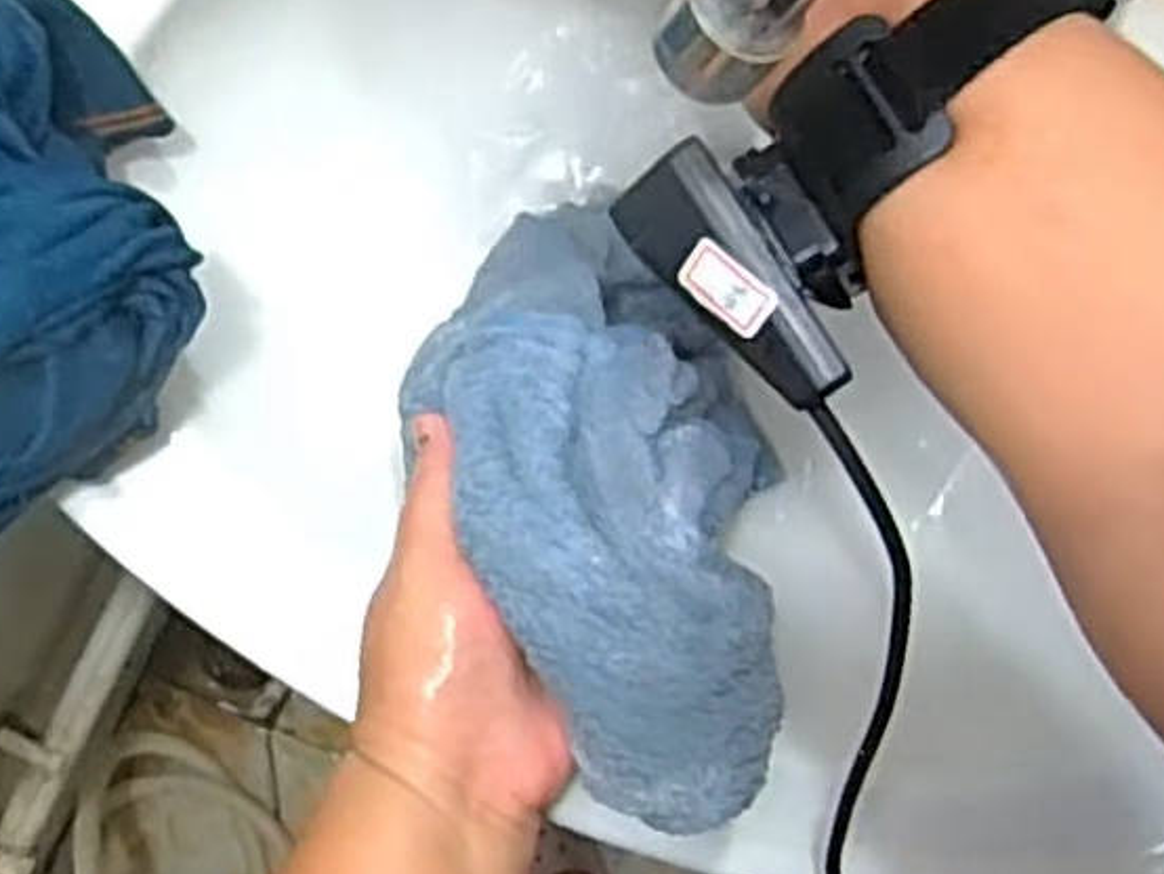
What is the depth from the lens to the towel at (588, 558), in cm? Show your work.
Opposite edges: (497, 239), (757, 799)
Real size parallel to the image plane ≈ 19.0 cm
Size in pixels = √((757 - 497)² + (799 - 239)²) = 617 px
Focal length ≈ 1390 px
Distance from the camera = focal length × real size / size in pixels = 1390 × 19.0 / 617 = 42.8 cm
